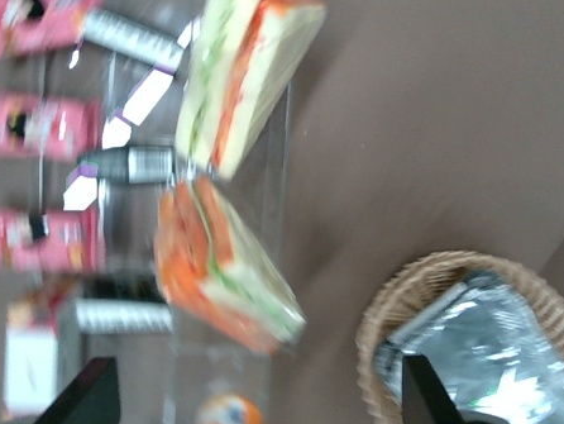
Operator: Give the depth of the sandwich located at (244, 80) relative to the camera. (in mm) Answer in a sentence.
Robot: The sandwich located at (244, 80) has a depth from the camera of 293mm.
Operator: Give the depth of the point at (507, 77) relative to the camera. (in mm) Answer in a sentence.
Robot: The point at (507, 77) has a depth from the camera of 524mm.
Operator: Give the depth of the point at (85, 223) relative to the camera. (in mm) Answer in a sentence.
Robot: The point at (85, 223) has a depth from the camera of 466mm.
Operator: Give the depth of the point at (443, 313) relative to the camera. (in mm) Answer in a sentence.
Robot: The point at (443, 313) has a depth from the camera of 500mm.
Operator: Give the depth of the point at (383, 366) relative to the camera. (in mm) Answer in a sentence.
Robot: The point at (383, 366) has a depth from the camera of 511mm.
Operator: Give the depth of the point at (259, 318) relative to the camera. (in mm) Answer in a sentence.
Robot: The point at (259, 318) has a depth from the camera of 349mm.
